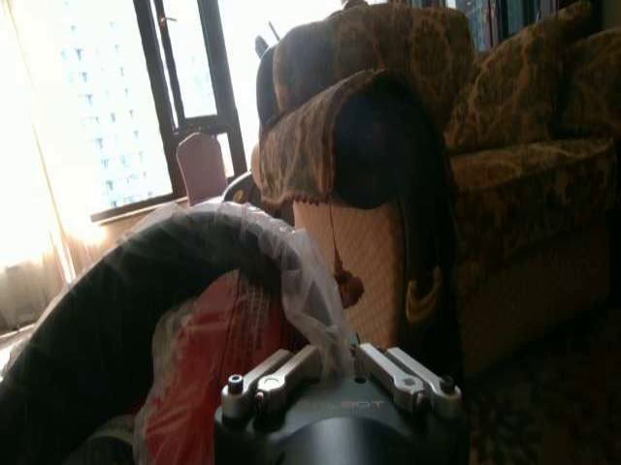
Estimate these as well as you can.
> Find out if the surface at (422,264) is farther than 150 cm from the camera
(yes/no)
No
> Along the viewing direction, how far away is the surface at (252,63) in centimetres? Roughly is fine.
Roughly 314 cm
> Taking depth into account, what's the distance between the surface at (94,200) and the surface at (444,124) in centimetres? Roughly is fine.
Roughly 297 cm
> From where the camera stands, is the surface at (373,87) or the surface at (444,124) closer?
The surface at (373,87)
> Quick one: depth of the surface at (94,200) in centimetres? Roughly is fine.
Roughly 286 cm
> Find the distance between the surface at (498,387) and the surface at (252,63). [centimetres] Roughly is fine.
Roughly 301 cm
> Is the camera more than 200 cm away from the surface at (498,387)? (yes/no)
No
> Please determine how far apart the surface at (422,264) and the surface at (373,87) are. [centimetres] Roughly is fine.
Roughly 32 cm
